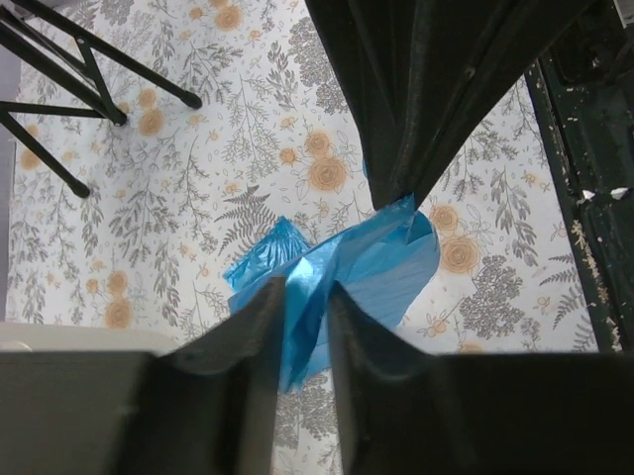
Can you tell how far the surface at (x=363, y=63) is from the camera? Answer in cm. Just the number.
11.8

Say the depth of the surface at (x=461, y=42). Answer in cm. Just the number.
7.7

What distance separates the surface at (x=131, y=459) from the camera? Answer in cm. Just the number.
2.9

